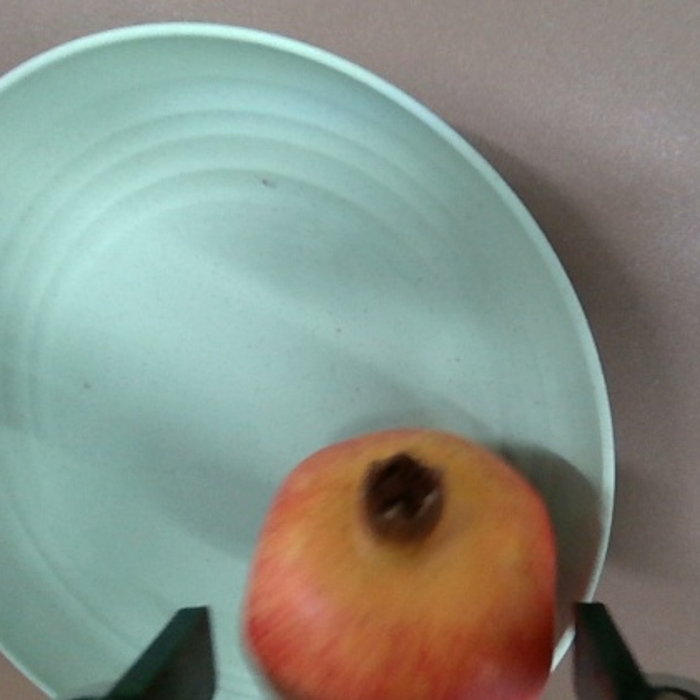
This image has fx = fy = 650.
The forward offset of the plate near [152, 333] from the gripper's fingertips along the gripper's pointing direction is five centimetres.
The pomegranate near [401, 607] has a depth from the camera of thirteen centimetres.
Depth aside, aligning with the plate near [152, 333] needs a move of eight centimetres to the left and eight centimetres up.
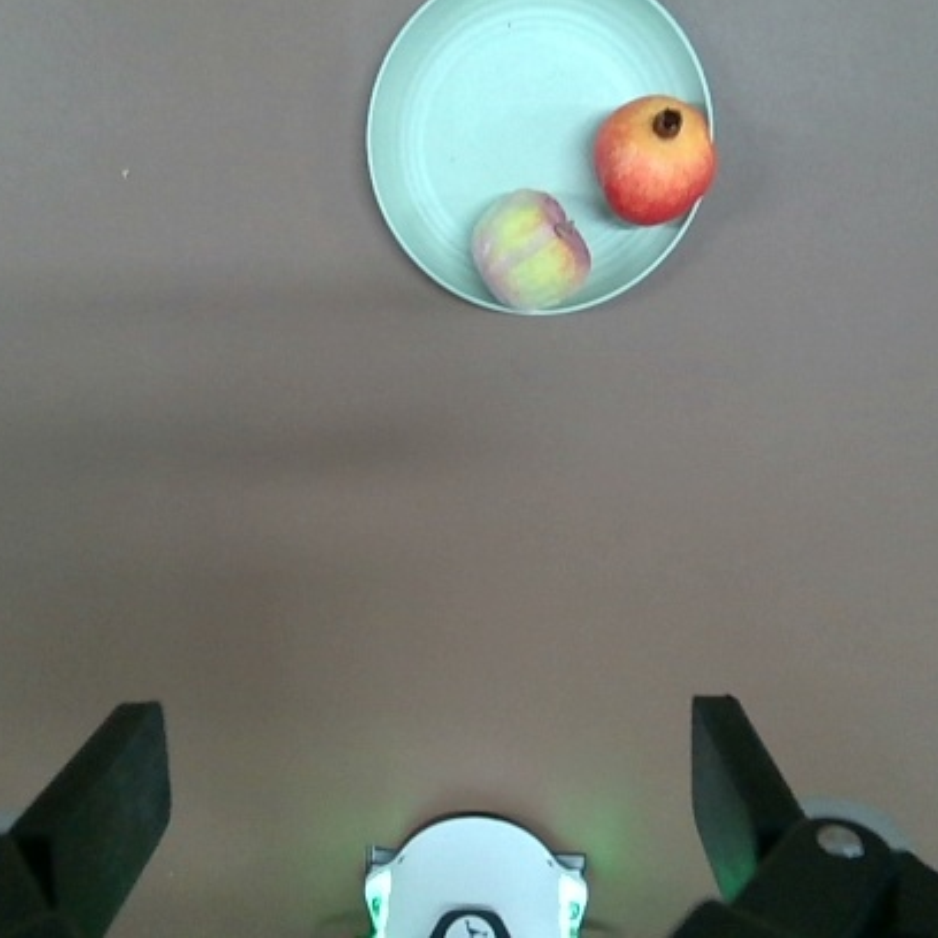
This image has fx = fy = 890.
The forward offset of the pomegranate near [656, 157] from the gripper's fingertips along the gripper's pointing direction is thirty-eight centimetres.
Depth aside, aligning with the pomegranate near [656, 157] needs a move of eleven centimetres to the right and fifteen centimetres up.
